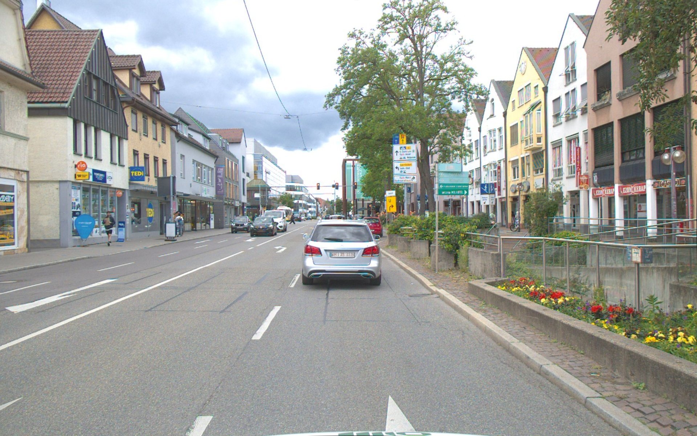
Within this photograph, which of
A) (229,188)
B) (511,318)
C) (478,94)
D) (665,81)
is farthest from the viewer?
(229,188)

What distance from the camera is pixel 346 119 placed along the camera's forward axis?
143 ft

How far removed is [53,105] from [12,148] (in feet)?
18.9

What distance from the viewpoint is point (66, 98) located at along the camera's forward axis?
98.1 ft

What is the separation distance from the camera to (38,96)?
29999mm

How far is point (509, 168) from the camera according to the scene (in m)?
60.8

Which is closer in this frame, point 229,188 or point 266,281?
point 266,281

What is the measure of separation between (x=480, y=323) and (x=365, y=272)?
164 inches

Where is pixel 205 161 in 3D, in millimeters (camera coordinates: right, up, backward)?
(-15629, 5263, -61603)

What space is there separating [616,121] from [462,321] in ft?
91.5

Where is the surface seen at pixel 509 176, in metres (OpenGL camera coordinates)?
(16.03, 3.74, -60.47)

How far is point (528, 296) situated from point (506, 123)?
54.5 metres

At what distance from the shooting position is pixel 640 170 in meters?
30.4

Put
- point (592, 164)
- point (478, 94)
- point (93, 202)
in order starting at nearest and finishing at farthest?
point (93, 202) < point (592, 164) < point (478, 94)

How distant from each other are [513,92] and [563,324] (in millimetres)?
55268

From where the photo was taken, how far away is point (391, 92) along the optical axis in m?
42.1

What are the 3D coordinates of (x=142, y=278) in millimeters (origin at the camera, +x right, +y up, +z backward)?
(-5368, -1541, -14835)

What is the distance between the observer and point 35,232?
29327mm

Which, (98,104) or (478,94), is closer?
(98,104)

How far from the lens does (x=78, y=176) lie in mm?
30164

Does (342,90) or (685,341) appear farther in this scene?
(342,90)

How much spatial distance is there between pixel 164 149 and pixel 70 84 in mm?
16344

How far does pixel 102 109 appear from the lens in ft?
110
